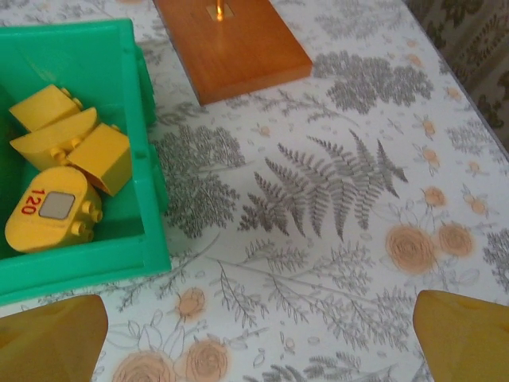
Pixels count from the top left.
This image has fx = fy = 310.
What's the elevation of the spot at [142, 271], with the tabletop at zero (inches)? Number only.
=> 1.2
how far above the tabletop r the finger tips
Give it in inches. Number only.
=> 5.3
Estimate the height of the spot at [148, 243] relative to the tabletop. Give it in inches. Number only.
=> 1.8
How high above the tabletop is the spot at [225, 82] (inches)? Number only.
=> 0.7
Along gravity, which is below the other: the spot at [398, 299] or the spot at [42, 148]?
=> spot at [398, 299]
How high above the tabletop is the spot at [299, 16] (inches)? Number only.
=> 0.0
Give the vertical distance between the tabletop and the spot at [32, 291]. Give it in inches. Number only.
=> 1.4
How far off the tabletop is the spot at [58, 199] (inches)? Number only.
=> 1.4
